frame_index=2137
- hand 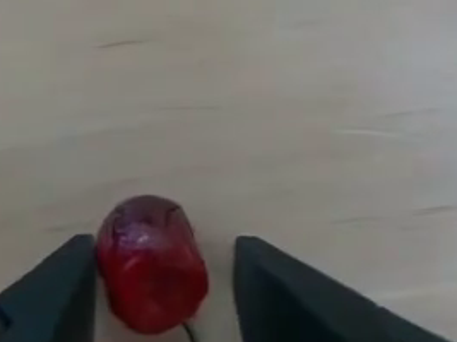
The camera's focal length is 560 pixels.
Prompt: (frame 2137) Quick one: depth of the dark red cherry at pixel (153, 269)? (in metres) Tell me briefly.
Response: I'd estimate 0.087 m.

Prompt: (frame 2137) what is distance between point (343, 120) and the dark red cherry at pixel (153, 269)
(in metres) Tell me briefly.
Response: Around 0.045 m.

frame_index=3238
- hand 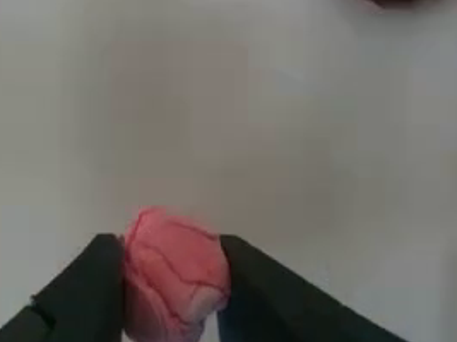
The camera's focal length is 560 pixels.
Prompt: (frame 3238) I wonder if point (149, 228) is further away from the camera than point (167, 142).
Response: no

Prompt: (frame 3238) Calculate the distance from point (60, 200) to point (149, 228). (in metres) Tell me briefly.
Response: About 0.030 m, straight-line.

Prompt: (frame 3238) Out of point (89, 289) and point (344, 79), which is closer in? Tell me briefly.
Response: Point (89, 289), I think.

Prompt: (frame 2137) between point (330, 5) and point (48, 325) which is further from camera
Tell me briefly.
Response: Point (330, 5), it's more distant.

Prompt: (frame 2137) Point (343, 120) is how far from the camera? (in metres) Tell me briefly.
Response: The depth is 0.107 m.

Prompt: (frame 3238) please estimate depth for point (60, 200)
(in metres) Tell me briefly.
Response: 0.118 m.

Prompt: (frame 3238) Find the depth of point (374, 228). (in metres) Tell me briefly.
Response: Looks like 0.129 m.

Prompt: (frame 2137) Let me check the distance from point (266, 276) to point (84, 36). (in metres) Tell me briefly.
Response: 0.052 m or so.

